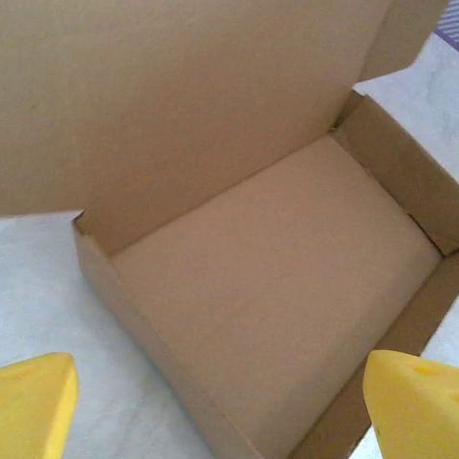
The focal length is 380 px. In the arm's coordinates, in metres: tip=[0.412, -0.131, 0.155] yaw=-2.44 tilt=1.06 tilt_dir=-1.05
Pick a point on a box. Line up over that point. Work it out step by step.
Box: at (271, 234)
Going straight down, the gripper lands at: (142, 426)
Gap right in the image ≈ 0.086 m
Gap up in the image ≈ 0.136 m
Image right, in the arm's axes = (cos(yaw), sin(yaw)) = (cos(-2.44), sin(-2.44)) = (-0.764, -0.645)
Image up, in the arm's axes = (-sin(yaw), cos(yaw)) = (0.645, -0.764)
Move = gap right * image right + gap up * image up = 0.086 * (-0.764, -0.645) + 0.136 * (0.645, -0.764) = (0.022, -0.159) m
Target = tip + move = (0.412, -0.131) + (0.022, -0.159) = (0.434, -0.290) m
Length of the move = sqrt(0.022^2 + (-0.159)^2) = 0.161 m
Lined up to begin with (within 0.02 m)? 0.161 >= 0.02, so no
